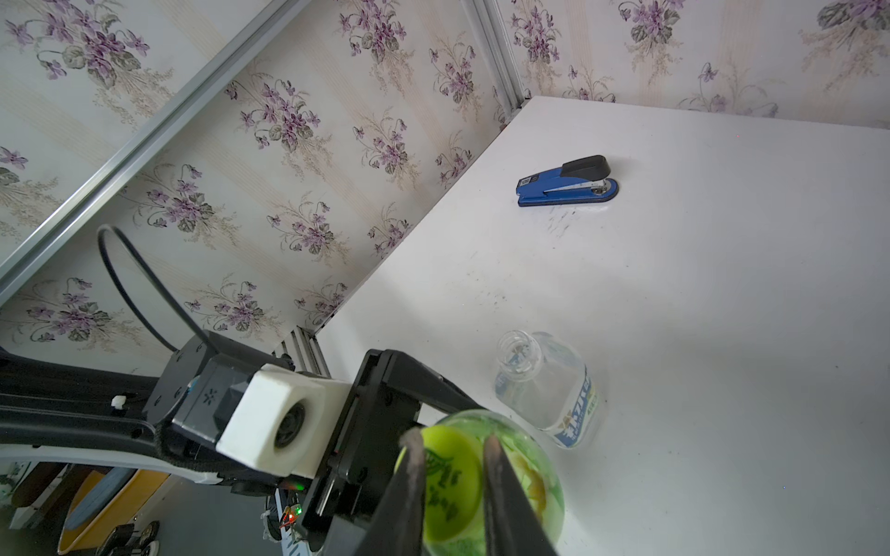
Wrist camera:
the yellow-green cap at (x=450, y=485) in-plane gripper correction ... Right by 0 millimeters, down by 6 millimeters
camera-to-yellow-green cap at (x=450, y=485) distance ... 93 millimeters
